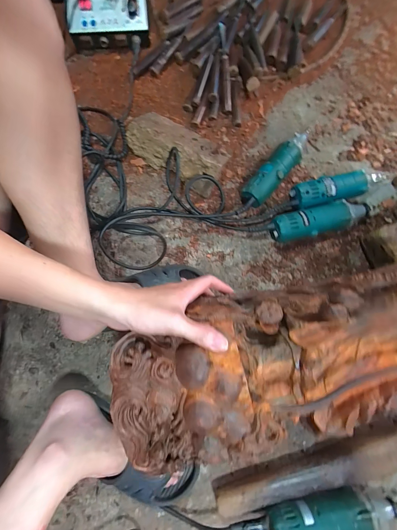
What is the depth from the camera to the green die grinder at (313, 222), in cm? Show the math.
Opposite edges: (270, 232), (368, 209)
Real size across the view ~ 19.6 cm
Apparent size = sqrt((368 - 270)**2 + (232 - 209)**2) = 101 px
Focal length ~ 260 px
Depth = focal length * real size / apparent size = 260 * 19.6 / 101 = 50.5 cm
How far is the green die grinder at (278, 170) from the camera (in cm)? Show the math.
Opposite edges: (307, 133), (244, 204)
Real size across the view ~ 19.4 cm
Apparent size = sqrt((307 - 244)**2 + (204 - 133)**2) = 95 px
Depth = focal length * real size / apparent size = 260 * 19.4 / 95 = 53.1 cm
